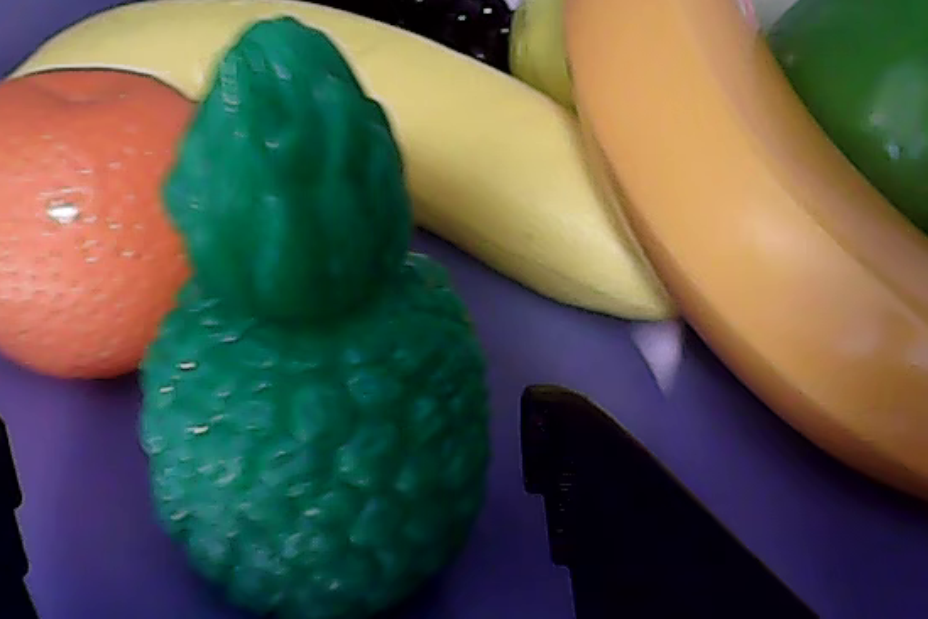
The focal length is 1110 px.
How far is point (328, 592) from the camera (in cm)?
11.5
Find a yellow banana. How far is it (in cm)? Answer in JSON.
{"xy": [506, 181], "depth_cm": 19.4}
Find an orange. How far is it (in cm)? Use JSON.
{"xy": [41, 222], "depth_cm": 14.9}
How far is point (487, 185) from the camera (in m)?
0.195
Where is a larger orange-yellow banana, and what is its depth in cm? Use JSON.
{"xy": [726, 247], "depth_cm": 15.5}
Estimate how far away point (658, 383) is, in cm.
17.8
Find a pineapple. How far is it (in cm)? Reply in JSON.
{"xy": [311, 399], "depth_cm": 10.7}
